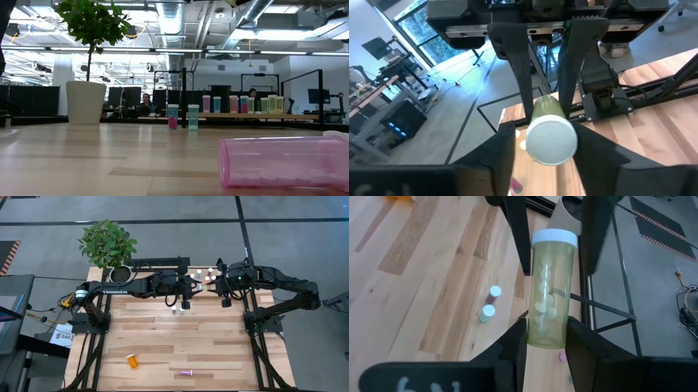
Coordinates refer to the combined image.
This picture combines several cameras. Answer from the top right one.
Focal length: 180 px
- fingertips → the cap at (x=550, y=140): 2 cm
